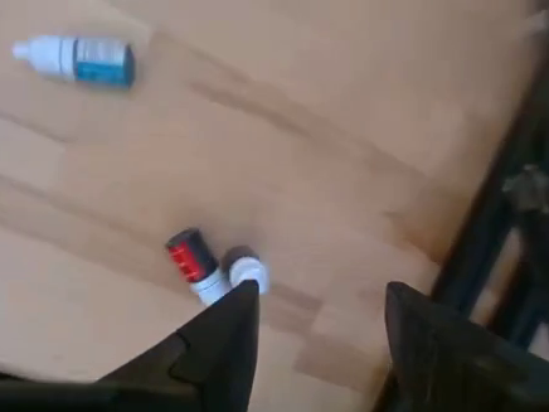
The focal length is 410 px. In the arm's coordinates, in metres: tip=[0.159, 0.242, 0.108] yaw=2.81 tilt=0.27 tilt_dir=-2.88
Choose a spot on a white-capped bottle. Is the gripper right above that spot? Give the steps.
White-capped bottle: pixel (92, 61)
Spot straight below the gripper: (258, 215)
Gap right in the picture: about -0.076 m
Gap up in the picture: about 0.075 m
Picture right, in the arm's axes = (cos(yaw), sin(yaw)) = (cos(2.81), sin(2.81)) = (-0.946, 0.326)
Picture up, in the arm's axes = (-sin(yaw), cos(yaw)) = (-0.326, -0.946)
Move = gap right * picture right + gap up * picture up = -0.076 * (-0.946, 0.326) + 0.075 * (-0.326, -0.946) = (0.047, -0.096) m
Goal = tip + move = (0.159, 0.242) + (0.047, -0.096) = (0.206, 0.146) m
Length of the move = sqrt(0.047^2 + (-0.096)^2) = 0.107 m
Lined up (within 0.02 m)? 0.107 >= 0.02, so no
